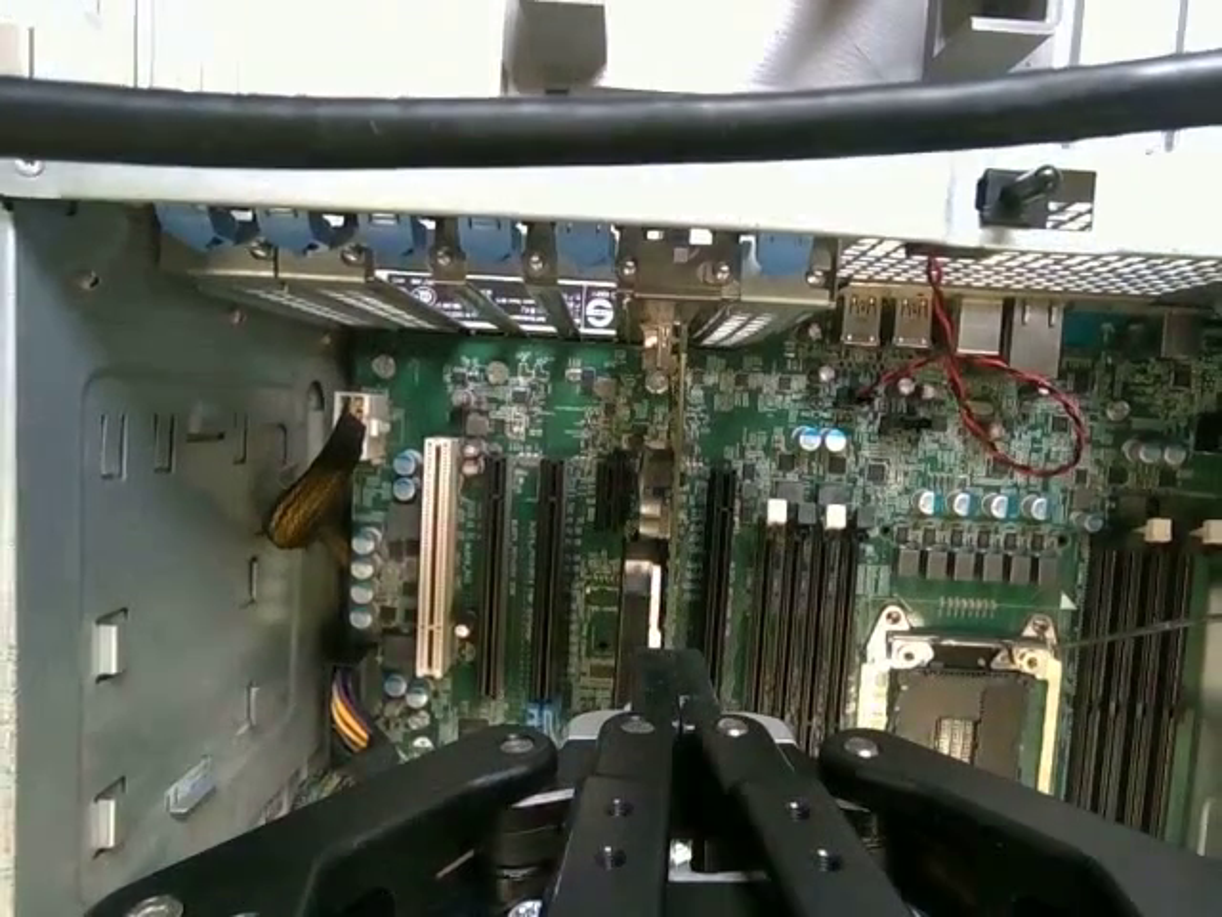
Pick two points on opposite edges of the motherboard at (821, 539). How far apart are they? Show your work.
Actual size ≈ 31.9 cm
Endpoints: (354, 492), (1209, 579)
Size in the image = sqrt((1209 - 354)^2 + (579 - 492)^2) = 859 px
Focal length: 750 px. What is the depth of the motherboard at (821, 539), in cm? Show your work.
Distance = focal length * actual size / size in the image = 750 * 31.9 / 859 = 27.9 cm
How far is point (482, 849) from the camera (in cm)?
10.0
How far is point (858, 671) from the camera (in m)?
0.279
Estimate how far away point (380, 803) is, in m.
0.090
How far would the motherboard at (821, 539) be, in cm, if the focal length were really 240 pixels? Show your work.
Distance = focal length * actual size / size in the image = 240 * 31.9 / 859 = 8.9 cm
